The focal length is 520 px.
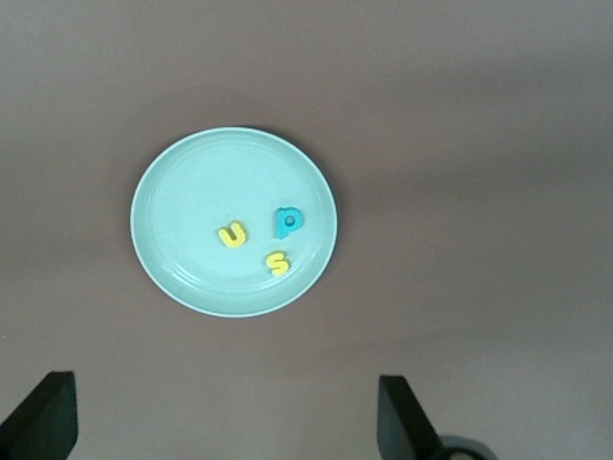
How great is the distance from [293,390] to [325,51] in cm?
37.9

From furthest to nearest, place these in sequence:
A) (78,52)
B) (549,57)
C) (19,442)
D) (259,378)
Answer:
1. (259,378)
2. (549,57)
3. (78,52)
4. (19,442)

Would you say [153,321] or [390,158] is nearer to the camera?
[390,158]

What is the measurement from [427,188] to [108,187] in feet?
1.032

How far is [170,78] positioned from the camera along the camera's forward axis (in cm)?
45.2

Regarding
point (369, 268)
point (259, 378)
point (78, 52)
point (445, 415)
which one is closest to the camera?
point (78, 52)

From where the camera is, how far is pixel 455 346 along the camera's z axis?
595 mm

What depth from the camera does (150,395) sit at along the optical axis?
0.595m

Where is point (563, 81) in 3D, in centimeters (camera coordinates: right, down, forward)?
(23.5, -13.7, 48.2)

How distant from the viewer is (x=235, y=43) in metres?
0.444

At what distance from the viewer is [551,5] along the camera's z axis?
0.453 metres

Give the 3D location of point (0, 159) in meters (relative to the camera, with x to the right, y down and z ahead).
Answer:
(-0.295, -0.068, 0.469)

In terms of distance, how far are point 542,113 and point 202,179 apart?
32.7cm

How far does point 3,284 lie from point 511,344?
55.9 cm

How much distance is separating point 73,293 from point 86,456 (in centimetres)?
23.3

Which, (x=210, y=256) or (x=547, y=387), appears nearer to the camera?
(x=210, y=256)

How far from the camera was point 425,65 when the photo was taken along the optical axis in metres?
0.466

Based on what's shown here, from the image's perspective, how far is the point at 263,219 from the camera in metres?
0.510

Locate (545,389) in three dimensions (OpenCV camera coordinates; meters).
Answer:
(0.277, 0.184, 0.629)

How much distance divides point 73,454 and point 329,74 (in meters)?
0.544

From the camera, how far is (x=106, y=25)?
42.9cm

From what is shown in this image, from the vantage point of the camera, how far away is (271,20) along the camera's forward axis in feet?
1.439

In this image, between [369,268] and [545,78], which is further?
[369,268]
